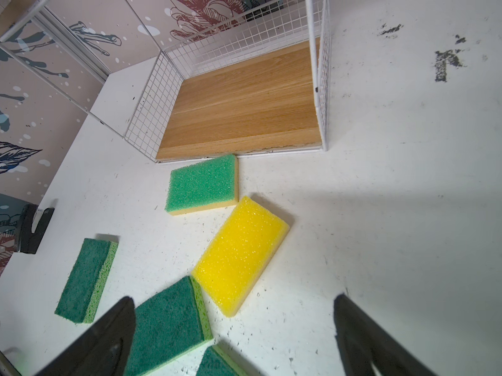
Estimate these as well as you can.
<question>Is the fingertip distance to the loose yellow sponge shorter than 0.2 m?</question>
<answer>Yes</answer>
